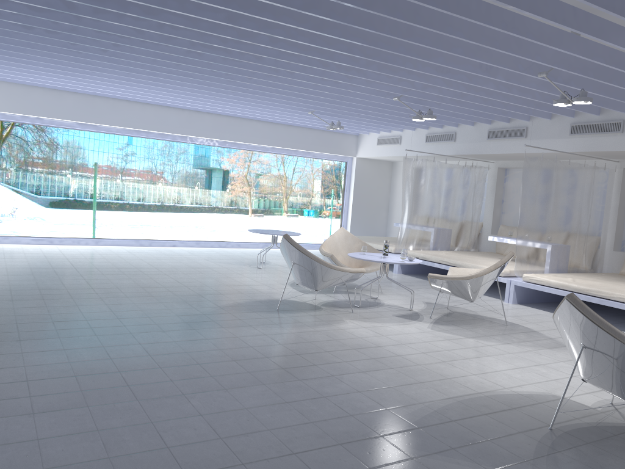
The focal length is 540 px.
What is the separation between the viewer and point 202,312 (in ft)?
16.3

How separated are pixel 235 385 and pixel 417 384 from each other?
1182mm

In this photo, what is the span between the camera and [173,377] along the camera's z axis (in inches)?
129

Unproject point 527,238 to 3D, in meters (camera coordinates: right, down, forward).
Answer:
(2.72, 0.05, 6.86)

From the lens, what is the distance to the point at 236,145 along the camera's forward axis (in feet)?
33.4

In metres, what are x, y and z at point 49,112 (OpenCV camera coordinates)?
(-4.09, -1.90, 8.40)

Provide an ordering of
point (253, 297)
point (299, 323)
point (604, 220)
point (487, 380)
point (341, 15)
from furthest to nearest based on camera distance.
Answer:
point (604, 220)
point (253, 297)
point (299, 323)
point (341, 15)
point (487, 380)

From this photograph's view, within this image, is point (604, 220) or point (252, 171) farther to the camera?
point (252, 171)

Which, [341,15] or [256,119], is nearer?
[341,15]

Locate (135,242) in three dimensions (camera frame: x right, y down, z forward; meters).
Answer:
(-3.09, 0.13, 9.42)

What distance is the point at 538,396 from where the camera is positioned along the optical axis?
348 centimetres

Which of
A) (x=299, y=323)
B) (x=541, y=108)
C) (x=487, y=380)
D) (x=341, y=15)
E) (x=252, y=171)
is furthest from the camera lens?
(x=252, y=171)

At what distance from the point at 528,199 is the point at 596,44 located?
2.58 meters

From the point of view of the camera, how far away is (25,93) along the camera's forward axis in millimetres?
8216

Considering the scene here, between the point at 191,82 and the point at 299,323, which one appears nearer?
the point at 299,323

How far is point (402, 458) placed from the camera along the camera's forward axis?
8.18 ft

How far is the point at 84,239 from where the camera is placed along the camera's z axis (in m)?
9.01

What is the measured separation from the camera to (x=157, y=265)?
297 inches

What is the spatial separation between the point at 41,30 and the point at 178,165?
20.3 feet

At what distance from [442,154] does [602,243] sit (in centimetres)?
274

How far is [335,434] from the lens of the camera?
8.80ft

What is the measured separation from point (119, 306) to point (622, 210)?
686cm

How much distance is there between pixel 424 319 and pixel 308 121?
546 cm
